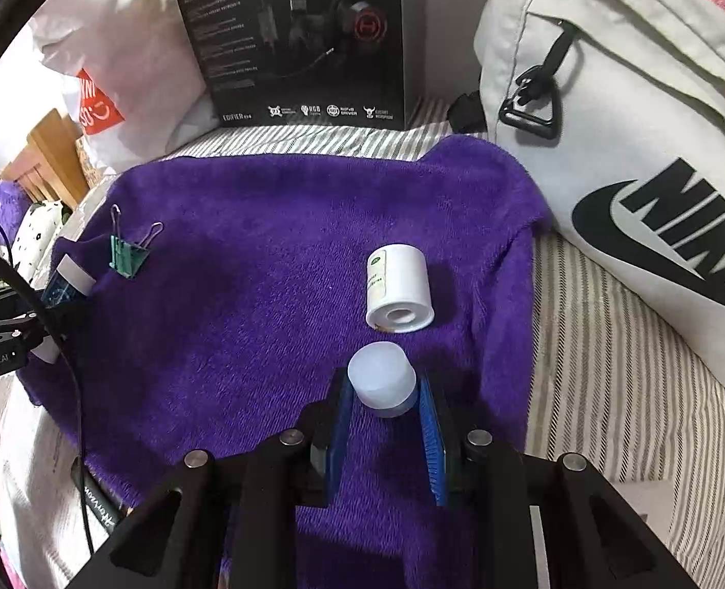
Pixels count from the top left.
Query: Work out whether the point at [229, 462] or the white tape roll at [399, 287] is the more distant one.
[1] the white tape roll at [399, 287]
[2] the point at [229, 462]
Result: 1
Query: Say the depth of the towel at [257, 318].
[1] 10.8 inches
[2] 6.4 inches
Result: 2
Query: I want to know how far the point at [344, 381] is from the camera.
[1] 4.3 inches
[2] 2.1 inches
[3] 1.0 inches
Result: 1
